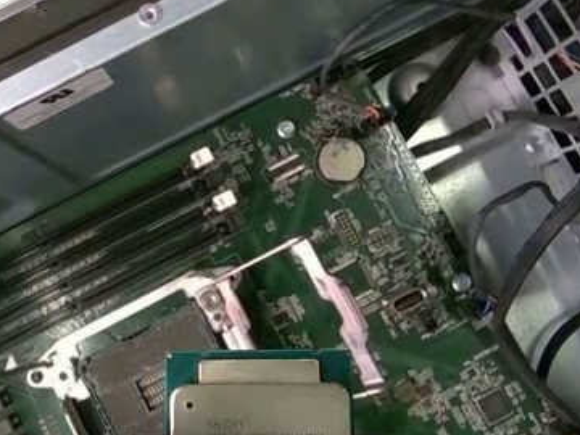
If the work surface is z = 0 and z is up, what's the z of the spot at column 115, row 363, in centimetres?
Its height is 1.7 centimetres.
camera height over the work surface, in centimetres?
It's 29.6 centimetres up.
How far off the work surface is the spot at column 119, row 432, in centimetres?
It's 1.6 centimetres up.
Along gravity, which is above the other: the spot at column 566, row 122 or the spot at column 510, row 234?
It's the spot at column 566, row 122.
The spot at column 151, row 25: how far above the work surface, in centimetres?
It's 16.5 centimetres up.
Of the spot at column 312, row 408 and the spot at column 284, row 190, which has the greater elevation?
It's the spot at column 312, row 408.
